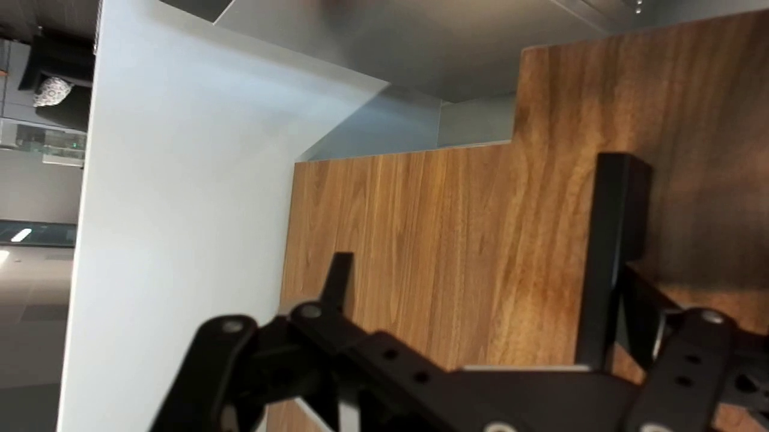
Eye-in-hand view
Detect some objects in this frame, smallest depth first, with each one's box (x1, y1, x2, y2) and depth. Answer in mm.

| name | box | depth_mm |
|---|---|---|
| white panel | [58, 0, 386, 432] | 729 |
| black chair | [18, 31, 95, 131] | 4507 |
| white patterned cushion | [34, 77, 74, 107] | 4623 |

